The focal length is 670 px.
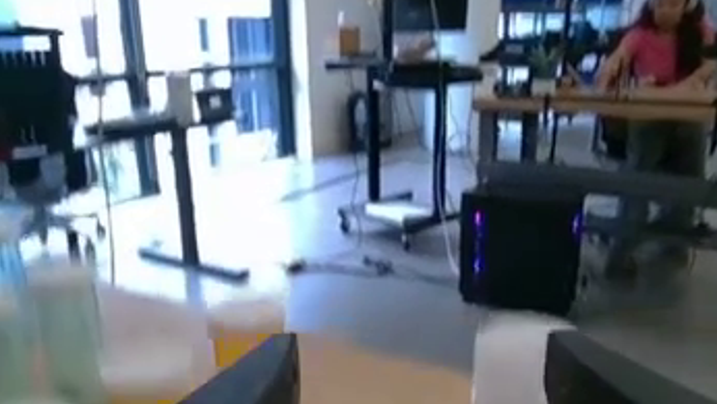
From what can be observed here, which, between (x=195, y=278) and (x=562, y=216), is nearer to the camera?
(x=562, y=216)

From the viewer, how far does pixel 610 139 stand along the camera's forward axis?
3.12m

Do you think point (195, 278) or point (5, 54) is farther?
point (195, 278)

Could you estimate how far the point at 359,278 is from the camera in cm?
318.5

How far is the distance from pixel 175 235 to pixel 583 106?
7.266 ft

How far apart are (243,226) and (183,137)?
37.62 inches

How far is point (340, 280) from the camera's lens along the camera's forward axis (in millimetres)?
3162

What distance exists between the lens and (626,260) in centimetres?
317.4

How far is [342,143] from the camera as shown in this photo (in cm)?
545.0

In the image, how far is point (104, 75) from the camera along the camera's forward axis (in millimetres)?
4232

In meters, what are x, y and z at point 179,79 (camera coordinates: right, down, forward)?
(-0.769, -0.521, 2.935)

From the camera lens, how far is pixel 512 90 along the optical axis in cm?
315.3

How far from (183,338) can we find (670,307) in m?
2.83

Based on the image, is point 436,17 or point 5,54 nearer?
point 5,54

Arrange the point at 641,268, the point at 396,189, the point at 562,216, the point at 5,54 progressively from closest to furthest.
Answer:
the point at 5,54, the point at 562,216, the point at 641,268, the point at 396,189

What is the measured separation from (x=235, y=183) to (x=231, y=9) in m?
1.24

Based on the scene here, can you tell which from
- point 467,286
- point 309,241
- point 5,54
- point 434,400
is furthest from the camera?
point 309,241

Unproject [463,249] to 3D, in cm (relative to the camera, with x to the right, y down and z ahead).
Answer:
(46.1, 21.3, 294.1)

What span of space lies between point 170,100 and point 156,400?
9.538ft

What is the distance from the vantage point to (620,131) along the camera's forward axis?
3.05 meters

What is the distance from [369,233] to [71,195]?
1632 millimetres

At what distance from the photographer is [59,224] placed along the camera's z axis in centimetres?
358.9

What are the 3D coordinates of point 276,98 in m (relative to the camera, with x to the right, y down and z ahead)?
(-0.627, -0.789, 5.245)
